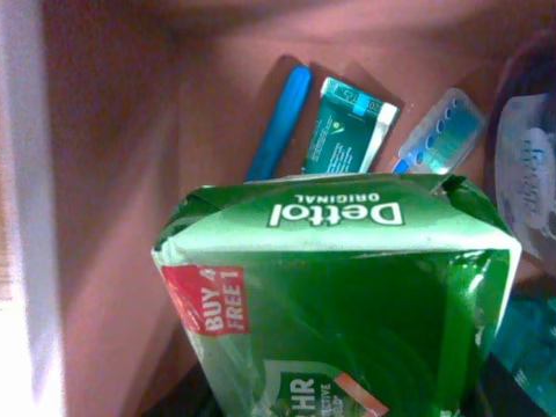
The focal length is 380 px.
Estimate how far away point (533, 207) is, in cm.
12.0
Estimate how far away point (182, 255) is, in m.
0.056
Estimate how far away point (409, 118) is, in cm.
17.1
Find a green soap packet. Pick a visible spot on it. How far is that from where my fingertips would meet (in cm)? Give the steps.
Where the fingertips would meet: at (322, 345), depth ≈ 9.5 cm
Green soap packet: at (338, 273), depth ≈ 5.5 cm
Forward = object depth - fingertip depth = 5.5 - 9.5 = -4.0 cm
Right of the fingertips ≈ 0.2 cm
Down from the fingertips ≈ -2.5 cm
Straight-line distance = √(forward² + right² + down²) = √((-4.0)² + 0.2² + (-2.5)²) = 4.7 cm
